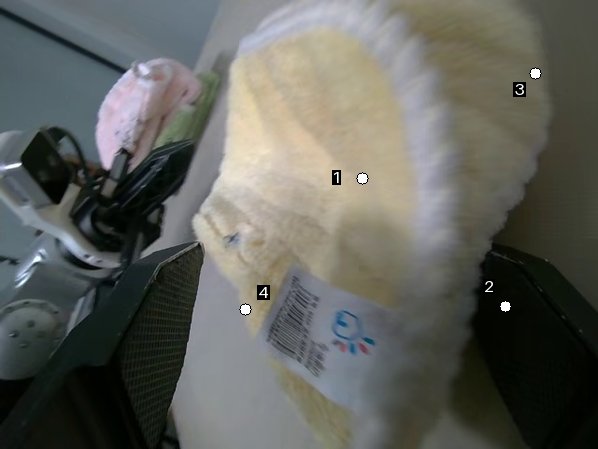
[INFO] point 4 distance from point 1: 5.9 centimeters.
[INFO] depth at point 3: 7.4 centimeters.
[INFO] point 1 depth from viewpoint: 9.0 centimeters.
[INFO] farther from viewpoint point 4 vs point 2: Point 4.
